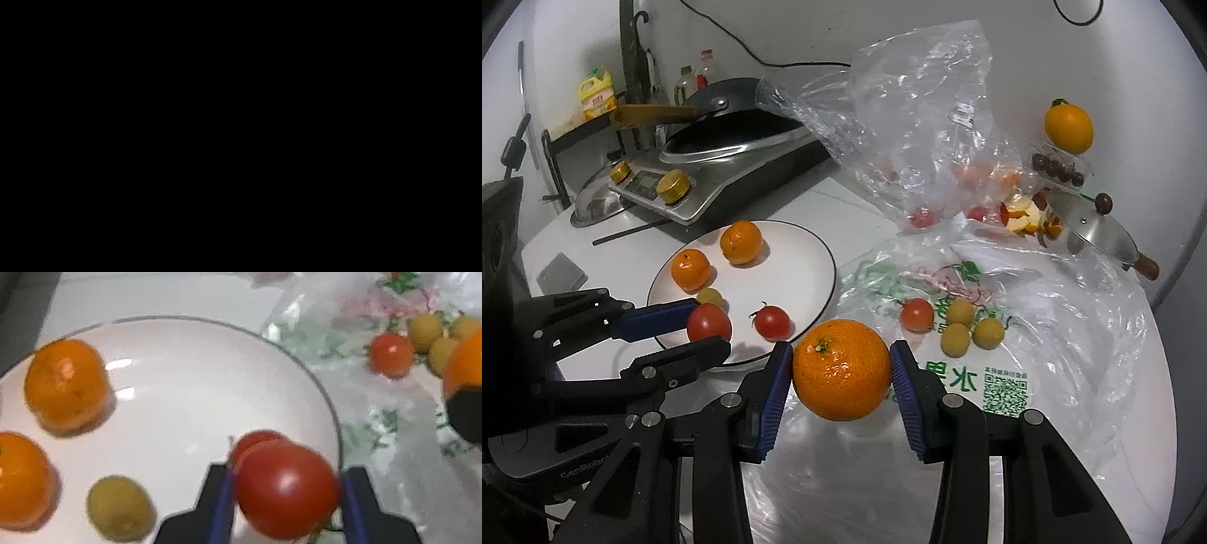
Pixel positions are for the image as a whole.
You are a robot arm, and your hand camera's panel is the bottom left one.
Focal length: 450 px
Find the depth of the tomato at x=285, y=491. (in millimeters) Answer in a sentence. From the lens, the tomato at x=285, y=491 is about 113 mm away.
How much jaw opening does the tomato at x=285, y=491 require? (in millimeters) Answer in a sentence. The physical width of the tomato at x=285, y=491 comes out to 26 mm.
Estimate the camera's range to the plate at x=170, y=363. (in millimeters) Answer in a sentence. The plate at x=170, y=363 sits 245 mm from the camera.
